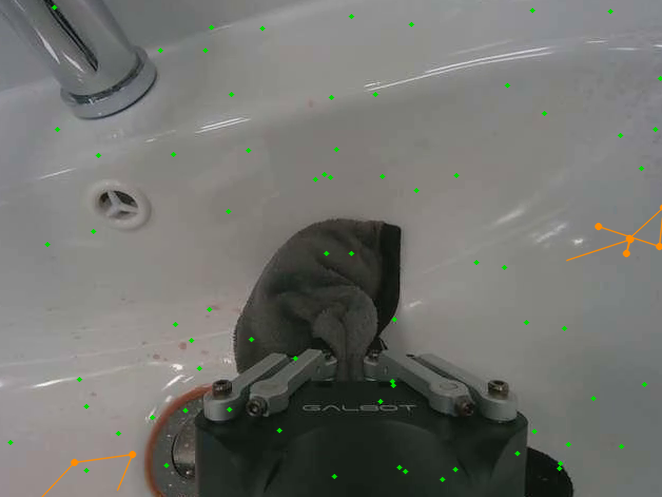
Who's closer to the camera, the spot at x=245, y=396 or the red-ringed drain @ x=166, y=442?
The spot at x=245, y=396 is the nearer one.
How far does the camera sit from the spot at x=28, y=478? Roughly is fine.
It's 0.23 m away.
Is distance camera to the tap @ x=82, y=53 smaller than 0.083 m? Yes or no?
No
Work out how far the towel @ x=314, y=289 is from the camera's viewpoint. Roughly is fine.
That's 0.20 m.
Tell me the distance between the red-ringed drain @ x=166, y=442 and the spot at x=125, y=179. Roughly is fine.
Roughly 0.14 m in a straight line.
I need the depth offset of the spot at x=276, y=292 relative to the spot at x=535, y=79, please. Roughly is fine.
0.03 m more distance.
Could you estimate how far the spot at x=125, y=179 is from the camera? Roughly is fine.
0.19 m.
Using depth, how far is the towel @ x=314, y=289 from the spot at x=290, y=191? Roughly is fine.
The distance is about 0.05 m.
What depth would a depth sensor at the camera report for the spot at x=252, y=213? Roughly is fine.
The camera is 0.20 m from the spot at x=252, y=213.
